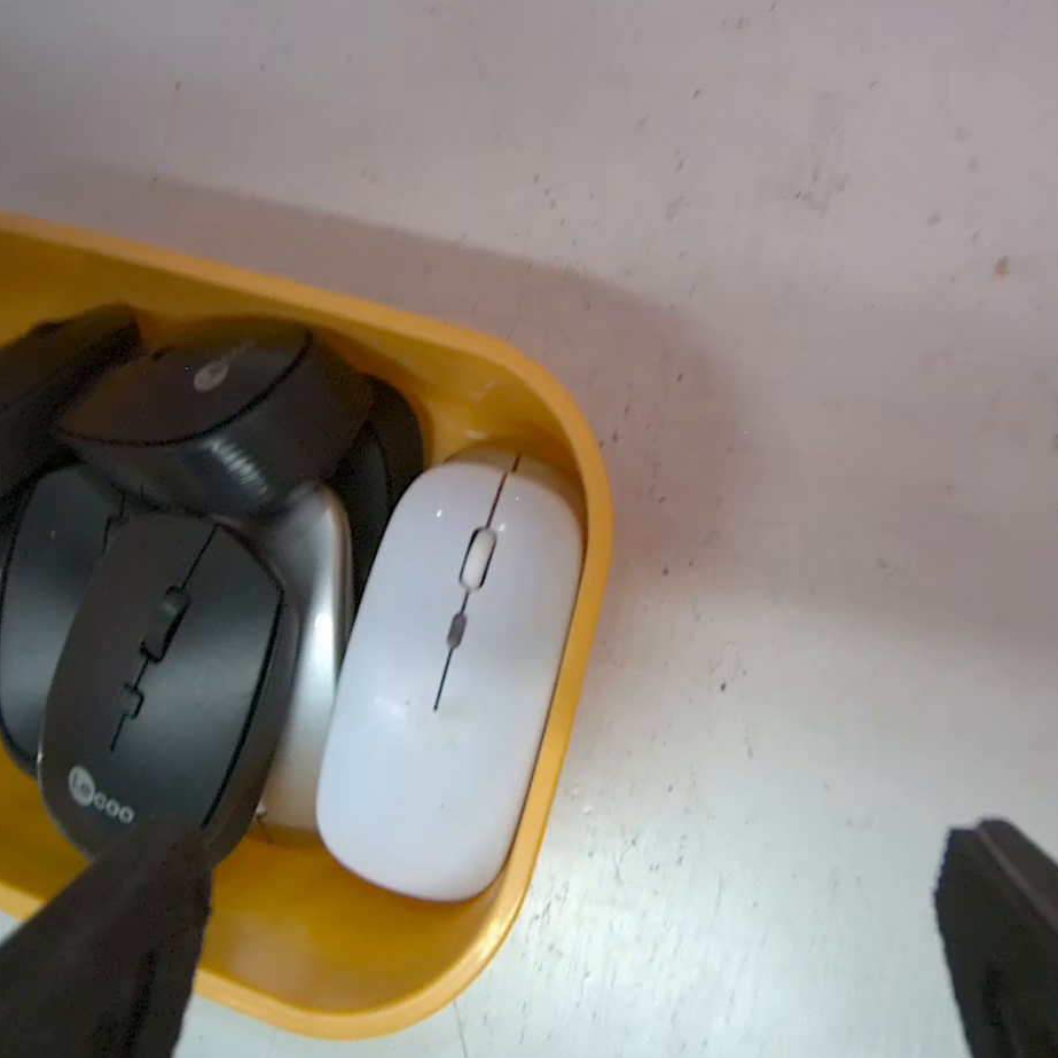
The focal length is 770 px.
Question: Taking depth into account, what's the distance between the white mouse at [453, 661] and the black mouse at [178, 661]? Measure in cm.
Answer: 7.5 cm.

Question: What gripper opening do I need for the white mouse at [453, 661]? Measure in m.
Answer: 0.057 m.

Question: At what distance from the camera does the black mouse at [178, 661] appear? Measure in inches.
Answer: 8.3 in.

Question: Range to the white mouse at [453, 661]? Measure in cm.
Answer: 20.9 cm.

